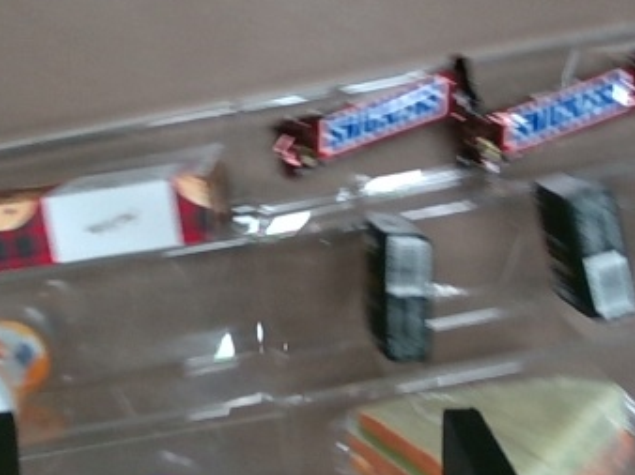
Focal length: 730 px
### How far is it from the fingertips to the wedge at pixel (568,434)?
9.8 inches.

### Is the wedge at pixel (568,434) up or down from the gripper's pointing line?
Down.

